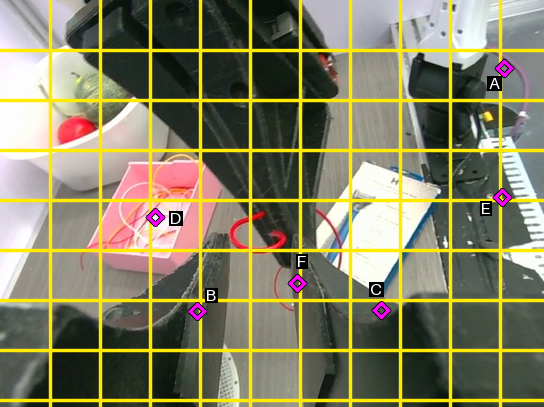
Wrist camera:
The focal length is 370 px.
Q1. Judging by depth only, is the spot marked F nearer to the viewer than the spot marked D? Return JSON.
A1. {"estimate": true}

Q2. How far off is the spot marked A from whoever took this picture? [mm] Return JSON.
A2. {"estimate_mm": 611}

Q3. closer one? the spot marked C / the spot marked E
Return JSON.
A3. {"estimate": "spot marked C"}

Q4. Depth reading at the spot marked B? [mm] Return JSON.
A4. {"estimate_mm": 77}

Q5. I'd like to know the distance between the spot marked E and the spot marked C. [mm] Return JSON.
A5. {"estimate_mm": 500}

